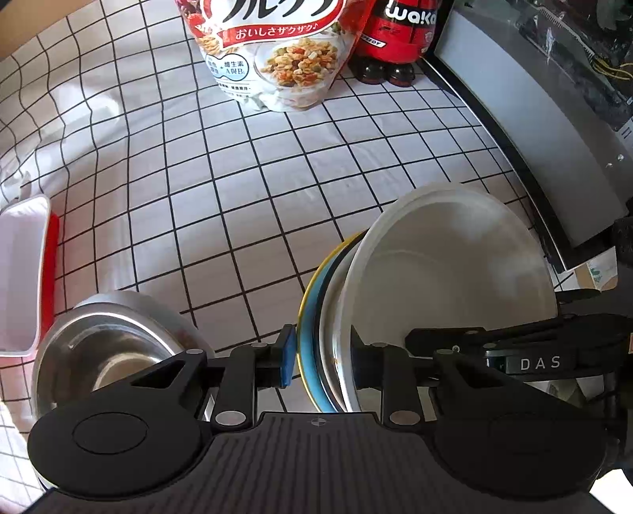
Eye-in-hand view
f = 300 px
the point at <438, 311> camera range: 17.7 centimetres
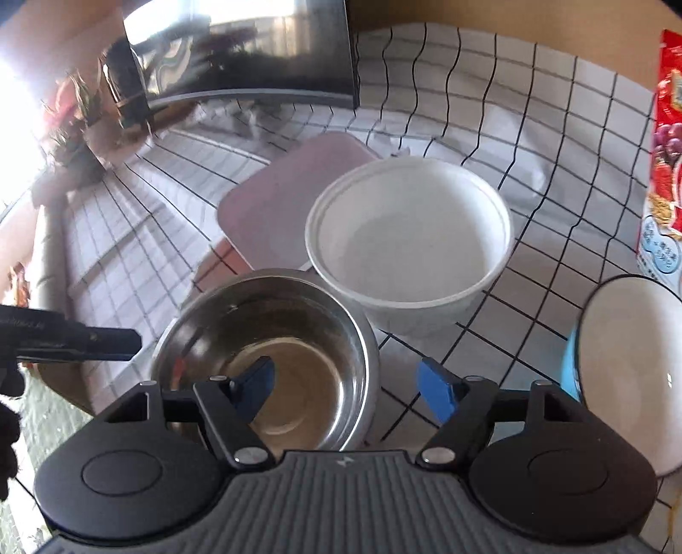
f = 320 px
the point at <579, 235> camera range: 26.6 centimetres
